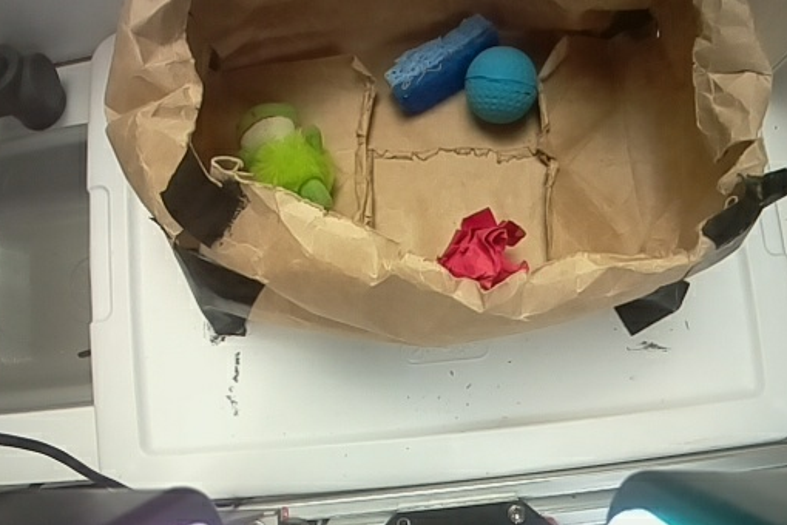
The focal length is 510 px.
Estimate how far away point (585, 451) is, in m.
0.279
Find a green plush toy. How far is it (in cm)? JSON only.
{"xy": [287, 153], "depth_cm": 26.9}
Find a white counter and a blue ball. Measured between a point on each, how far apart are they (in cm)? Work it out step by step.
White counter: pixel (442, 411), depth ≈ 28.7 cm
Blue ball: pixel (503, 84), depth ≈ 26.5 cm
Difference in the image plane ≈ 17.8 cm
Depth difference = 28.7 − 26.5 = 2.2 cm
Straight-line distance = √(difference in the image plane² + depth difference²) = √(17.8² + 2.2²) = 17.9 cm
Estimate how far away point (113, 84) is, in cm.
20.4
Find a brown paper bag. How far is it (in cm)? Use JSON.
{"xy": [317, 280], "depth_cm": 18.0}
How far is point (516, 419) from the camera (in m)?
0.284
